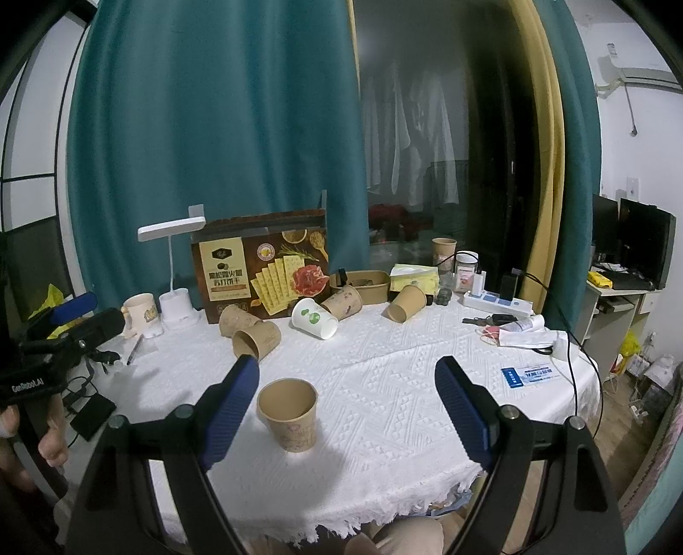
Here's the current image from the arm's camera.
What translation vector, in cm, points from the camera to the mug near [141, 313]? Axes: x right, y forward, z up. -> [-53.5, 53.2, -7.1]
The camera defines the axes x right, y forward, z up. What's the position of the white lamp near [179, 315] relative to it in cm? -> [-45.2, 60.9, -7.9]
